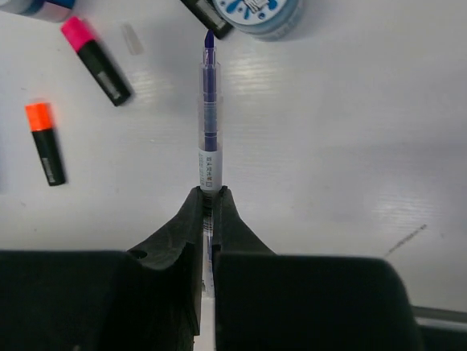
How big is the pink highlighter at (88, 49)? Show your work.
Actual size ≈ 10.6 cm
Edges: (68, 20), (124, 101)
Size in the image = √((124 − 68)² + (101 − 20)²) = 98 px
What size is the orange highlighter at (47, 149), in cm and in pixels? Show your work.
Actual size ≈ 10.4 cm
Edges: (36, 103), (56, 185)
Size in the image = √((56 − 36)² + (185 − 103)²) = 84 px
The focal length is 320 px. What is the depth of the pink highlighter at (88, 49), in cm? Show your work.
Distance = focal length × actual size / size in the image = 320 × 10.6 / 98 = 34.6 cm
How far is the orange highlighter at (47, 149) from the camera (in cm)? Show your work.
Distance = focal length × actual size / size in the image = 320 × 10.4 / 84 = 39.6 cm
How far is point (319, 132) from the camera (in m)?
0.300
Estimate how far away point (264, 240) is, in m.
0.341
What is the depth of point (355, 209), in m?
0.305
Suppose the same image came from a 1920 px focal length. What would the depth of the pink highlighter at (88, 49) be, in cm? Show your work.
Distance = focal length × actual size / size in the image = 1920 × 10.6 / 98 = 207.7 cm
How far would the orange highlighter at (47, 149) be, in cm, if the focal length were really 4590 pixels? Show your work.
Distance = focal length × actual size / size in the image = 4590 × 10.4 / 84 = 568.3 cm
